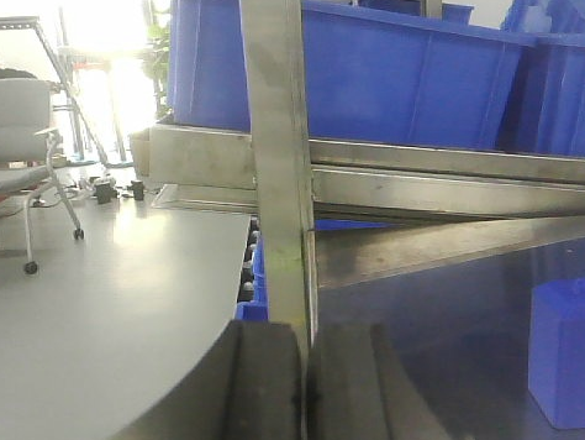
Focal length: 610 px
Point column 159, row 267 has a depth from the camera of 262.8 cm.
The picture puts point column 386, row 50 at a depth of 77.4 cm.
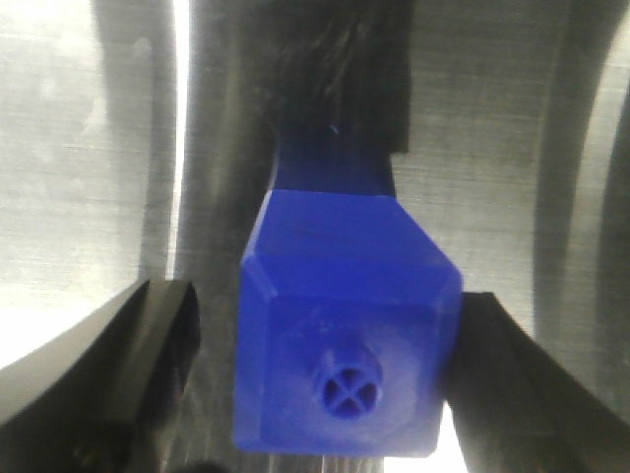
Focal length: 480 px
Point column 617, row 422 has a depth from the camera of 7.1 cm.
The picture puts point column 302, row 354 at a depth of 8.8 cm.
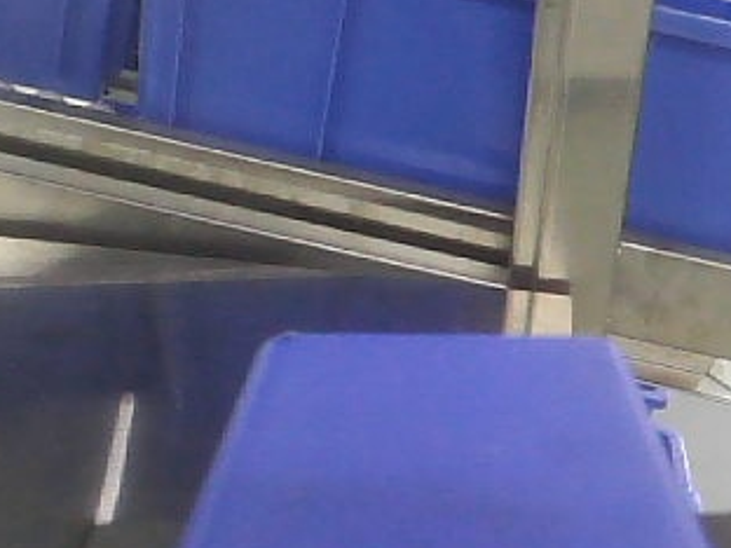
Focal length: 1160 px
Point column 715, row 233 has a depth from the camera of 74.6 cm.
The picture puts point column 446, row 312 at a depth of 67.0 cm.
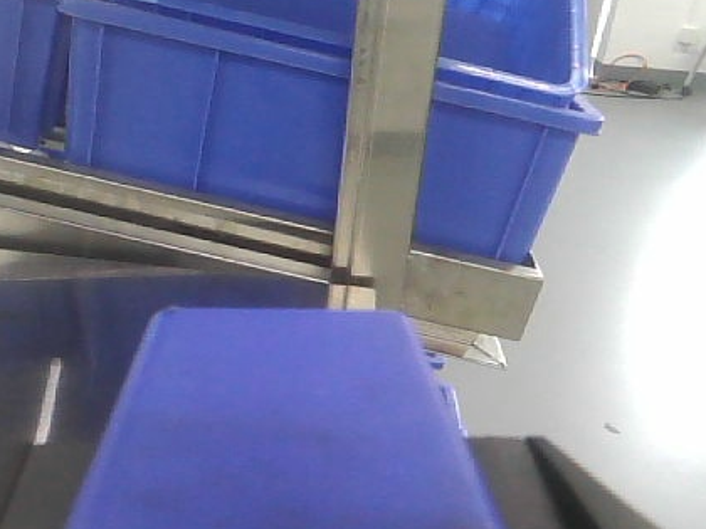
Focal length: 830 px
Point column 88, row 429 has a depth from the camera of 48.7 cm.
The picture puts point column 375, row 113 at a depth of 65.5 cm.
